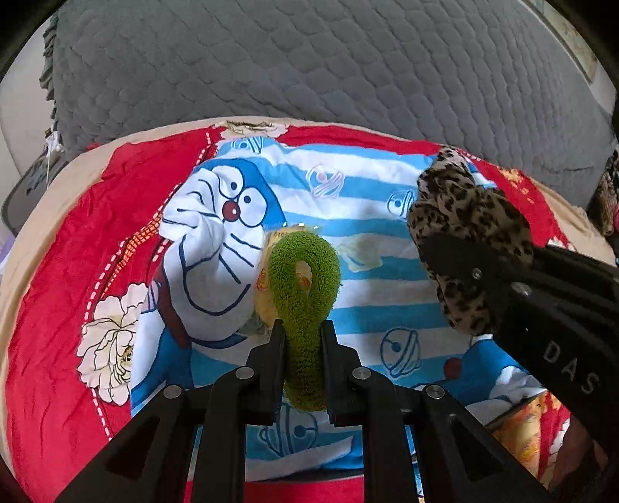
Next, the distance between the surface at 387,269 and the surface at 226,293. [centimetres] Digits only.
Answer:
13.1
how far away is the surface at 464,297 from the camera in this shot
[centimetres] Digits only.
Answer:
9.3
the depth at the surface at 226,293? [centimetres] Digits only.
Answer:
17.2
Is the surface at 387,269 nearer to the point the photo was taken from than the surface at 266,123?
Answer:
Yes
